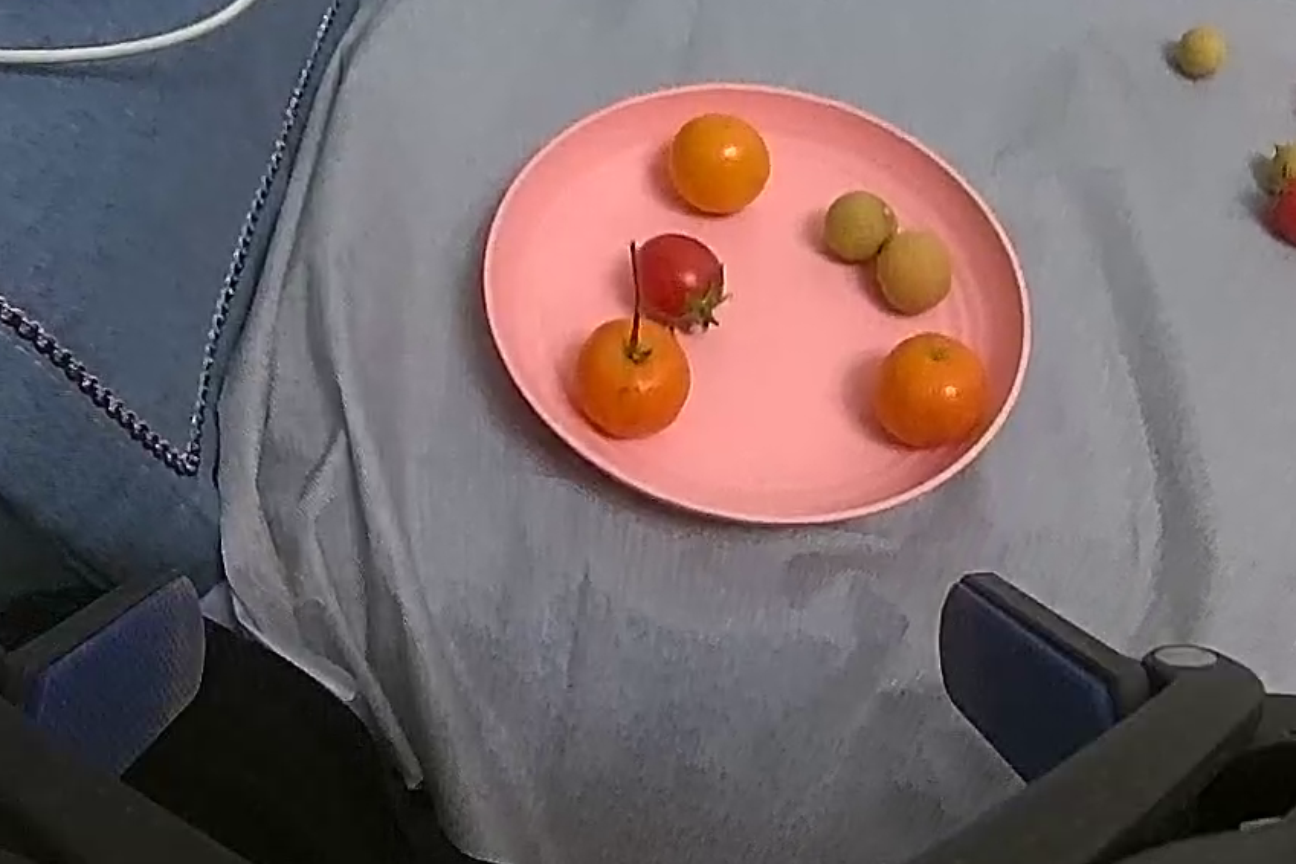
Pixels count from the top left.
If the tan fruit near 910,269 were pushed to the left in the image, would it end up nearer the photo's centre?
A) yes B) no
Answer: A
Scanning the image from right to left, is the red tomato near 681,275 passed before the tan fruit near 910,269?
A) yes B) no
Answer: B
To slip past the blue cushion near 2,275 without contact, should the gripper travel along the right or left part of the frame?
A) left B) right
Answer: B
